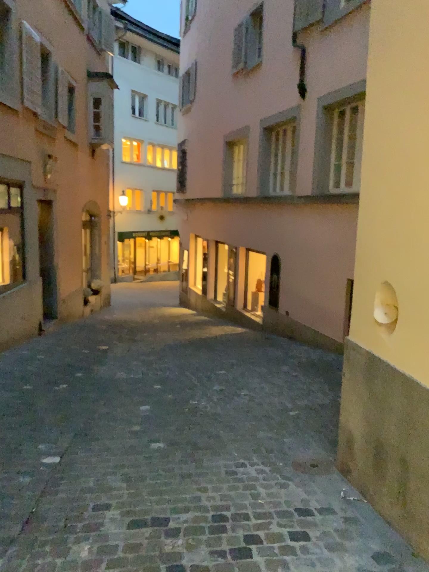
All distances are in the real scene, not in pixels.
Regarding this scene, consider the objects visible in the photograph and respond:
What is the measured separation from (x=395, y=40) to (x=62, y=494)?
121 inches

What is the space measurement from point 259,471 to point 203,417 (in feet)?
3.65

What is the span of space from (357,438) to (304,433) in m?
0.93

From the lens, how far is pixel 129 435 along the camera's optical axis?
146 inches

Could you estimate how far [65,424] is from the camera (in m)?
3.95

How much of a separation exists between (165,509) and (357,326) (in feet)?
4.98

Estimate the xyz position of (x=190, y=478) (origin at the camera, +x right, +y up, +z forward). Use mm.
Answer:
(-147, -1234, 2967)

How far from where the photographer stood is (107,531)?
2408mm

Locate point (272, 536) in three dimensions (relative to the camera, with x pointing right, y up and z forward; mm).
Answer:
(290, -1261, 2344)

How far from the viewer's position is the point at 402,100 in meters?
2.36

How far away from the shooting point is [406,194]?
7.68 feet

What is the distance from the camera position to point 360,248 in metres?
2.80

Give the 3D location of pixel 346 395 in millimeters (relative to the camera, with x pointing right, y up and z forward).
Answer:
(823, -718, 2957)

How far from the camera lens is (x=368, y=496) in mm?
2674

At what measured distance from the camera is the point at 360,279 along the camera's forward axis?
2.85 metres

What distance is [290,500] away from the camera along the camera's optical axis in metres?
2.69

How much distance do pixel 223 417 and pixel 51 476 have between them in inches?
60.8
